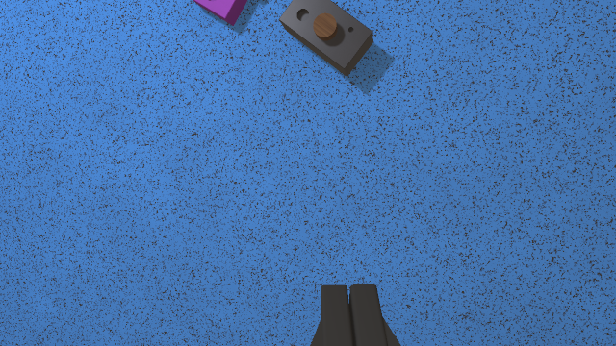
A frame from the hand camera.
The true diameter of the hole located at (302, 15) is 1.1 centimeters.
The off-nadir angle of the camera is 10°.
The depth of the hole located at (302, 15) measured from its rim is 0.6 centimeters.
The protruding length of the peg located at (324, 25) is 1.1 centimeters.
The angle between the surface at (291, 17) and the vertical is 90°.
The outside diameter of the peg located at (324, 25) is 2.0 centimeters.
